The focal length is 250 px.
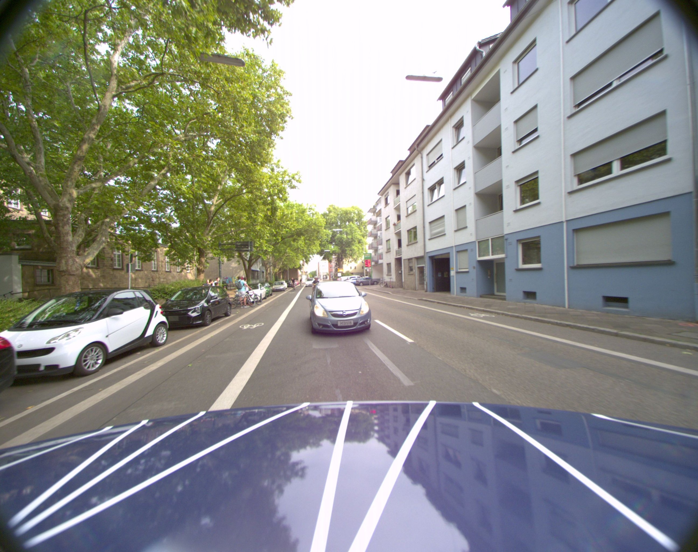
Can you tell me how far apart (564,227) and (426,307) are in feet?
22.0

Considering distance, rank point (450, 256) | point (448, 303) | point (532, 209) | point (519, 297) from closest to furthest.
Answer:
point (532, 209) < point (519, 297) < point (448, 303) < point (450, 256)

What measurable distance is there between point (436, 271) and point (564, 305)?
11.2m

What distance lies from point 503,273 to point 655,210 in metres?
7.37

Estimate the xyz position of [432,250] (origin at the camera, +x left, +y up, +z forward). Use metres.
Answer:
(-6.53, 2.27, 19.51)

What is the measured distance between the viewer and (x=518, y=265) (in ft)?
37.9

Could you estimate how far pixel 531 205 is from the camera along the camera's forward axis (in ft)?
35.4

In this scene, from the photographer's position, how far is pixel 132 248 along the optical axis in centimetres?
2962

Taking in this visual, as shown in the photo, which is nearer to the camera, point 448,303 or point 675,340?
point 675,340

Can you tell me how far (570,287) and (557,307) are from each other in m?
0.96

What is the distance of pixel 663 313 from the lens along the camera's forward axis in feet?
22.2

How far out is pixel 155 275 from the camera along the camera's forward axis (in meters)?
37.2

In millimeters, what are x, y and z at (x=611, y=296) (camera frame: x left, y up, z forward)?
(-8442, -588, 7926)

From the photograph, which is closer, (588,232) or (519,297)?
(588,232)

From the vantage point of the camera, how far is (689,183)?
6.22 m

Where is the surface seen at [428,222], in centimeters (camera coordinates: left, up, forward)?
(-638, 461, 2004)

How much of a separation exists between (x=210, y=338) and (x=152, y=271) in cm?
3858

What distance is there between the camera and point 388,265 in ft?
103

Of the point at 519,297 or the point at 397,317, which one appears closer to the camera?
the point at 397,317

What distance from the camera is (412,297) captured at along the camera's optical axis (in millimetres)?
18877

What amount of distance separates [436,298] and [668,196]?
36.4ft

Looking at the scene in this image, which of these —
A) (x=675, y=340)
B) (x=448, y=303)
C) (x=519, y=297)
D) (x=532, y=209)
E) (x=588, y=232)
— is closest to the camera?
(x=675, y=340)

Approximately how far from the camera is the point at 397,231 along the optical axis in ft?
89.7
